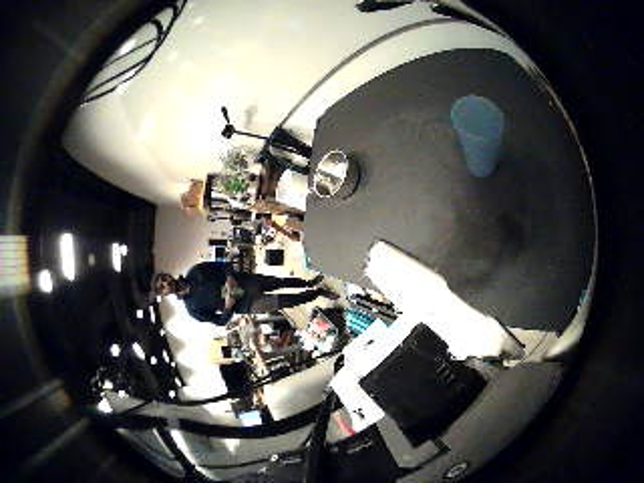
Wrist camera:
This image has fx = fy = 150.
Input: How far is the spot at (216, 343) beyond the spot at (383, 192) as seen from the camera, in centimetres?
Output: 319.9
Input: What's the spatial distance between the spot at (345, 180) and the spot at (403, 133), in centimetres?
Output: 24.7
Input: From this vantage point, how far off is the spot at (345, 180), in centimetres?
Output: 48.2
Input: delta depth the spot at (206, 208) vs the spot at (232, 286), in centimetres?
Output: 68.3
